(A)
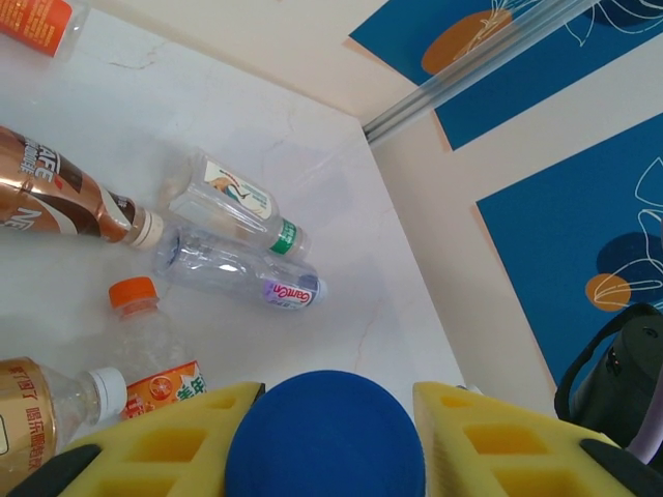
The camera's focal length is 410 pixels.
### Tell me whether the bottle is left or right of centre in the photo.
left

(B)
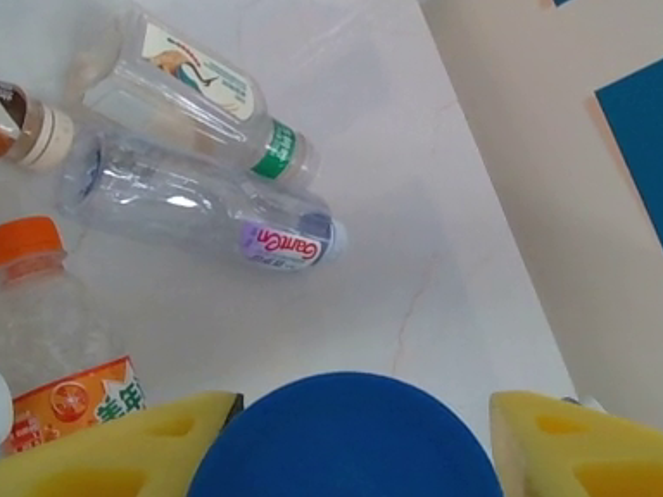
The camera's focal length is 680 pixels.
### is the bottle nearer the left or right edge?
left

